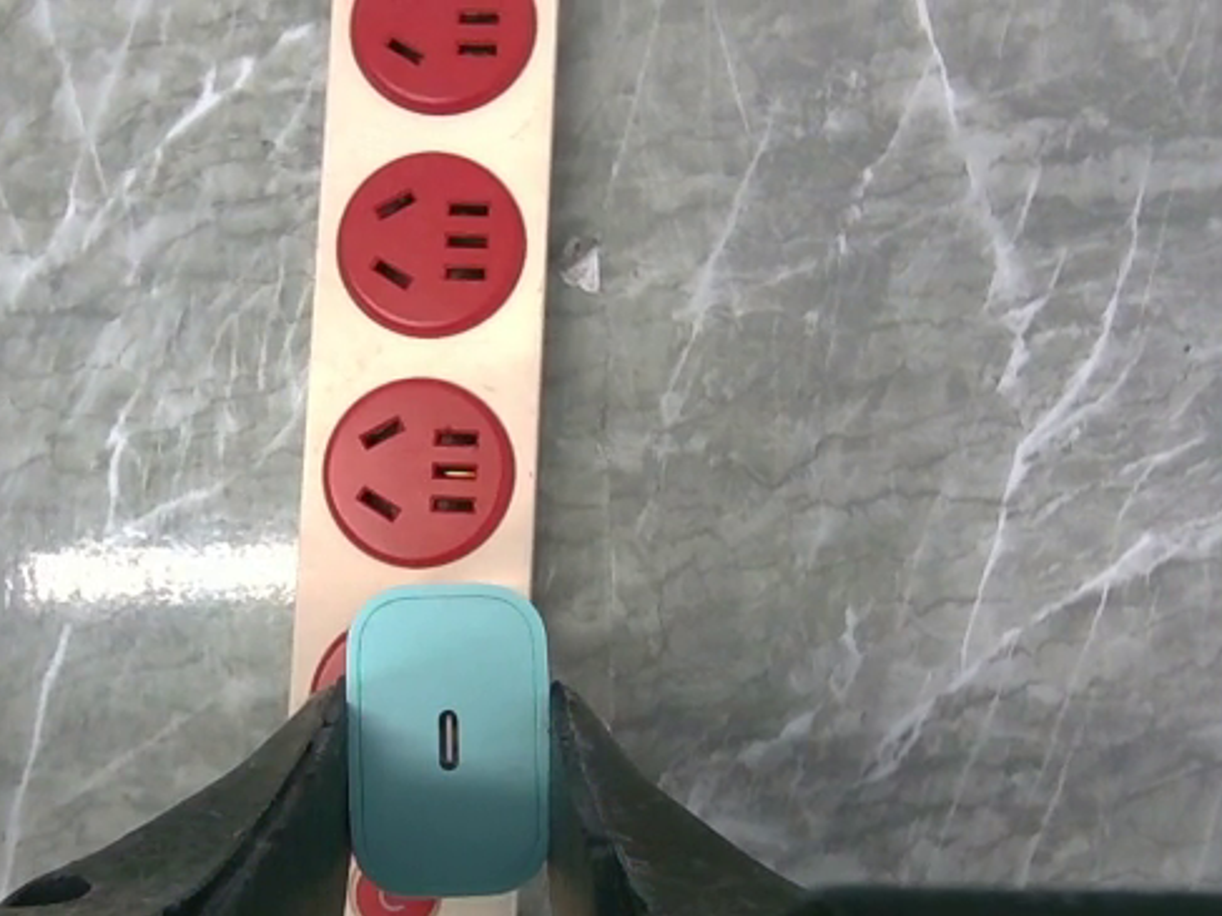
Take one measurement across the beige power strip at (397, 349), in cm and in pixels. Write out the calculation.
Real span ≈ 4.5 cm
Endpoints: (312, 345), (540, 357)
Apparent span = √((540 - 312)² + (357 - 345)²) = 228 px
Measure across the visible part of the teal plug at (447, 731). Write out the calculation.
Real span ≈ 4.2 cm
Endpoints: (447, 585), (447, 894)
Apparent span = 894 - 585 = 309 px
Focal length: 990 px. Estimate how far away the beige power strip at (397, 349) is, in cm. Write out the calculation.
Depth = focal length · real span / apparent span = 990 · 4.5 / 228 = 19.5 cm
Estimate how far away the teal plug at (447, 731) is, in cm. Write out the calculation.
Depth = focal length · real span / apparent span = 990 · 4.2 / 309 = 13.5 cm
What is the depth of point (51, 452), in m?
0.223
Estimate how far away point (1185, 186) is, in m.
0.215
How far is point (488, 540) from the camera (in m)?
0.189
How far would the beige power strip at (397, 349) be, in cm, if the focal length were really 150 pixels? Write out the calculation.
Depth = focal length · real span / apparent span = 150 · 4.5 / 228 = 3.0 cm
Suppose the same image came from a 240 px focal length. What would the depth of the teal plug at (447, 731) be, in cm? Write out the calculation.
Depth = focal length · real span / apparent span = 240 · 4.2 / 309 = 3.3 cm
